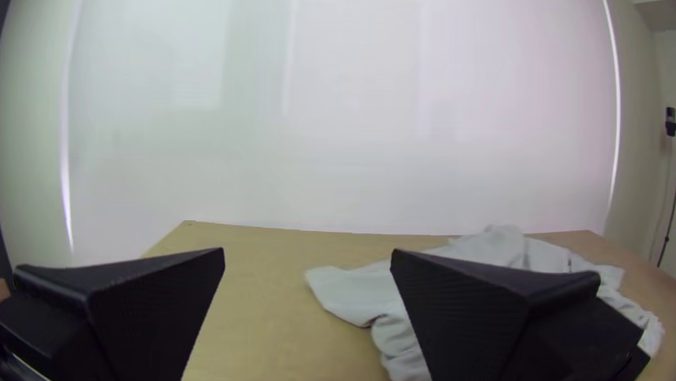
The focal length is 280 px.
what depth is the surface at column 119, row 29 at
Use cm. 43.1 centimetres.
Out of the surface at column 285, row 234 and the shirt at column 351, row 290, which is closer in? The shirt at column 351, row 290.
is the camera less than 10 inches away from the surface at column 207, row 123 No.
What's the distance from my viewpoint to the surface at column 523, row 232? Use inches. 25.7 inches.
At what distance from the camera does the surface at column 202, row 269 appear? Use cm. 8.2 centimetres.
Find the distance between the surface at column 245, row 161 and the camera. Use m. 0.539 metres.
